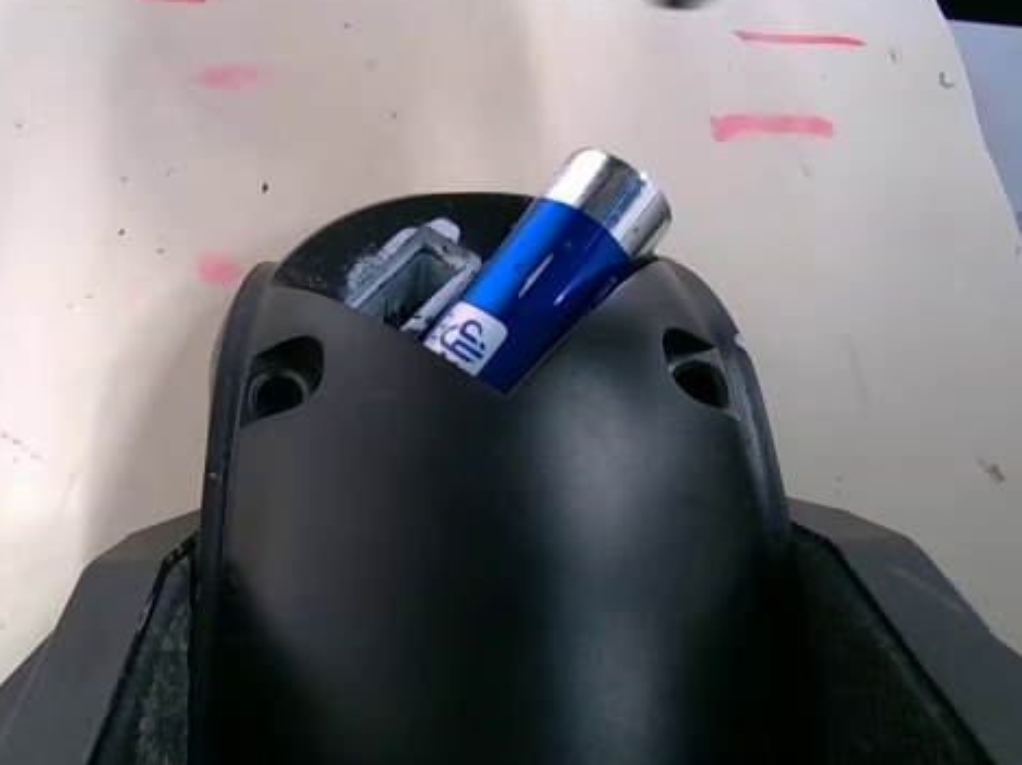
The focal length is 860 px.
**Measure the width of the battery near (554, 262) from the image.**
0.012 m

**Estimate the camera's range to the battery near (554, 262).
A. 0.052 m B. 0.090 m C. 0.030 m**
B.

